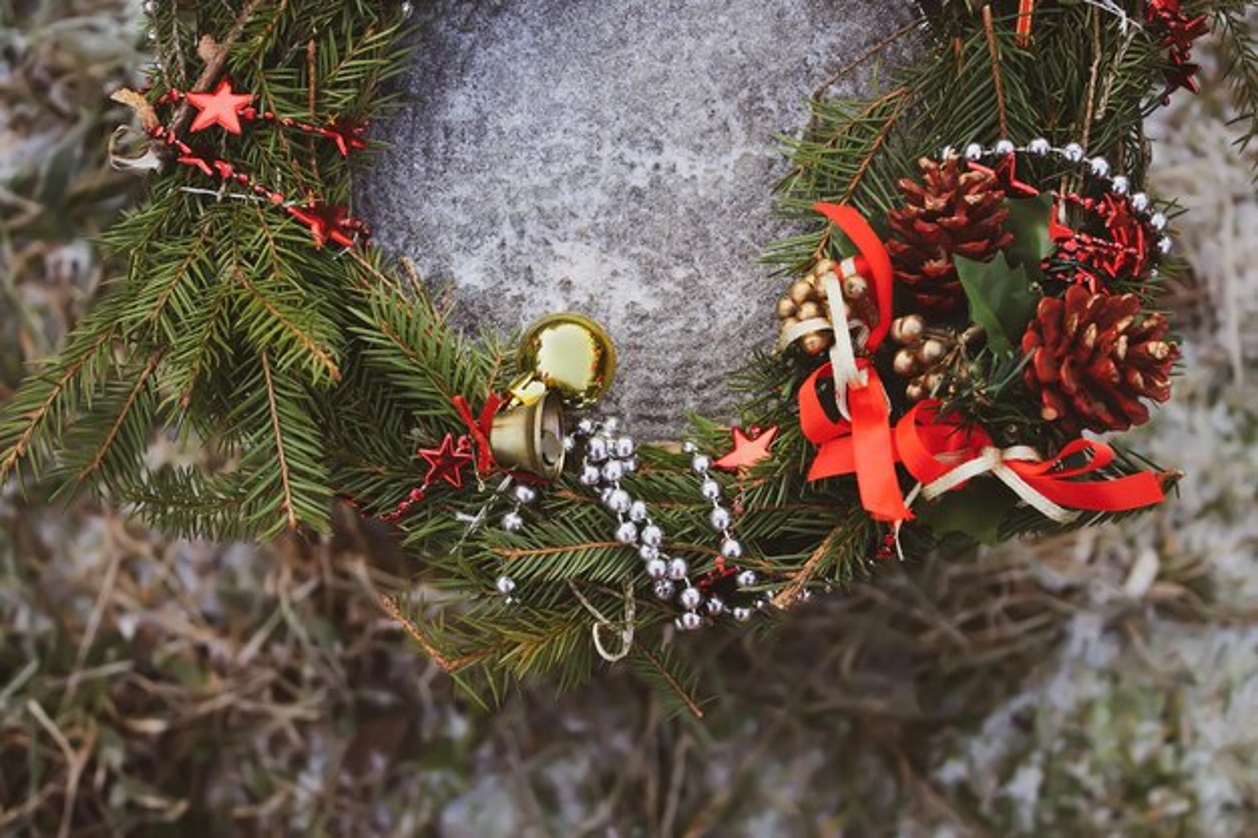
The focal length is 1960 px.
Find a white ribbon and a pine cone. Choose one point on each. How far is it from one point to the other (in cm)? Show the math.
White ribbon: pixel (1005, 477), depth ≈ 69.0 cm
Pine cone: pixel (945, 230), depth ≈ 69.7 cm
Difference across the image ≈ 9.0 cm
Depth difference = 69.7 - 69.0 = 0.7 cm
Total distance = sqrt(difference across the image^2 + depth difference^2) = sqrt(9.0^2 + 0.7^2) = 9.0 cm
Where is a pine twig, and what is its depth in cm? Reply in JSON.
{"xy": [280, 445], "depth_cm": 72.8}
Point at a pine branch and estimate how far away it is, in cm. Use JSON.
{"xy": [121, 423], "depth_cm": 74.6}
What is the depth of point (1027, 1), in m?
0.73
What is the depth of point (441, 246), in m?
0.79
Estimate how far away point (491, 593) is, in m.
0.76
